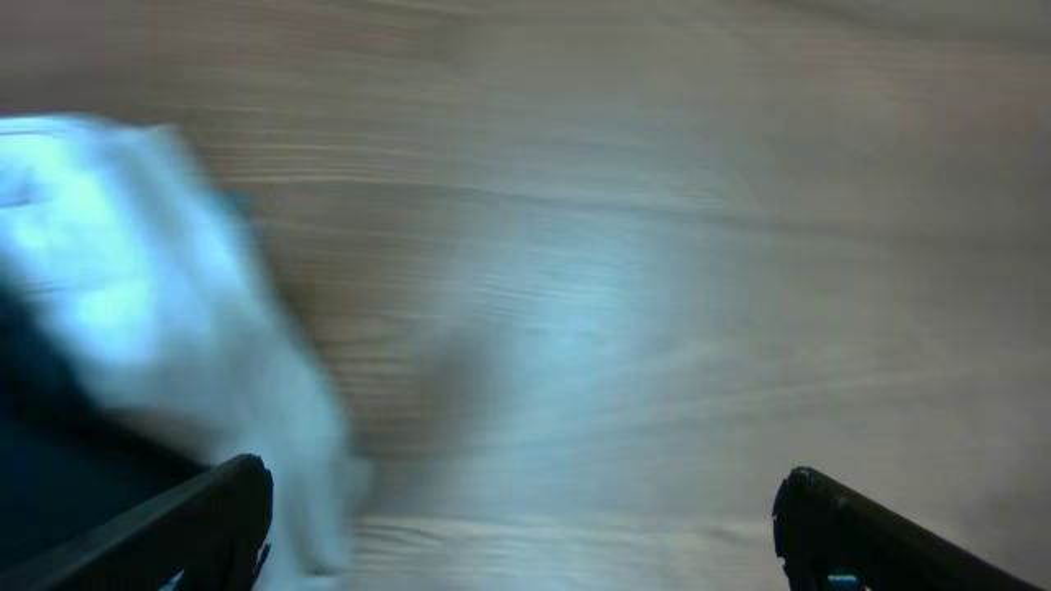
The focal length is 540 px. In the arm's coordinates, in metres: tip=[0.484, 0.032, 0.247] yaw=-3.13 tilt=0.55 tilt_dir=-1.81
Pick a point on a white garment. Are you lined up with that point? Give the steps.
White garment: pixel (128, 261)
Going straight down, the gripper lands at: (466, 378)
Offset right in the picture ≈ -0.148 m
Offset up in the picture ≈ 0.057 m
Picture right, in the arm's axes = (cos(yaw), sin(yaw)) = (cos(-3.13), sin(-3.13)) = (-1.000, -0.012)
Picture up, in the arm's axes = (-sin(yaw), cos(yaw)) = (0.012, -1.000)
Move = offset right × picture right + offset up × picture up = -0.148 × (-1.000, -0.012) + 0.057 × (0.012, -1.000) = (0.149, -0.055) m
Target = tip + move = (0.484, 0.032) + (0.149, -0.055) = (0.633, -0.023) m
Distance to move = √(0.149² + (-0.055)²) = 0.159 m
Lined up (within 0.02 m)? 0.159 ≥ 0.02, so no
